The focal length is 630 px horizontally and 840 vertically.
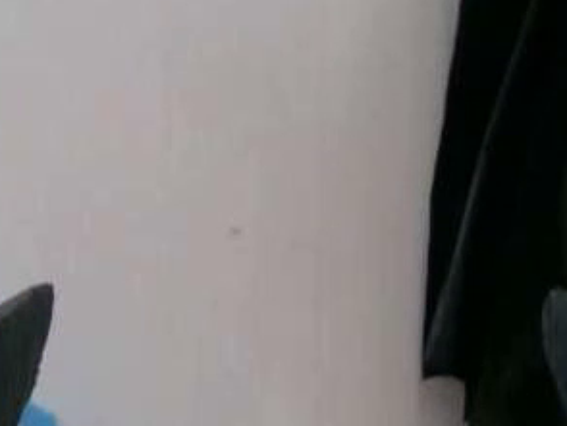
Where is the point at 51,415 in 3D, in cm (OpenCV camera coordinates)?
(-18.8, 12.3, 48.7)

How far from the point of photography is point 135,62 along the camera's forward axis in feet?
1.51

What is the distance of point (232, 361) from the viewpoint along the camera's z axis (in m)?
0.49

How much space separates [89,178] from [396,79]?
0.766ft

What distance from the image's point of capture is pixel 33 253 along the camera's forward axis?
18.59 inches

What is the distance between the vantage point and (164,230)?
476 millimetres

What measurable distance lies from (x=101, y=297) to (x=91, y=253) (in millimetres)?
27

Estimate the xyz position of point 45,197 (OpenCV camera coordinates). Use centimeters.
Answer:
(-18.0, -0.9, 46.8)

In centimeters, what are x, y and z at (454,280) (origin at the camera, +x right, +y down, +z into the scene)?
(12.3, 3.8, 45.8)

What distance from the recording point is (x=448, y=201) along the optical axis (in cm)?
45.8

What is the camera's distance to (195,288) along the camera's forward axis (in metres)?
0.48

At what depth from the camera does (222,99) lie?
467 millimetres

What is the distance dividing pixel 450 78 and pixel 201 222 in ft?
0.63

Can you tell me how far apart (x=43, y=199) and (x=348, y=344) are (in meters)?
0.25

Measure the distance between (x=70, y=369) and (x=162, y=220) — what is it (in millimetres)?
119

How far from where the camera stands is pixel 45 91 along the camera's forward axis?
459 mm

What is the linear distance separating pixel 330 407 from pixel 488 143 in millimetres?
192

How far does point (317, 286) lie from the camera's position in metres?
0.49
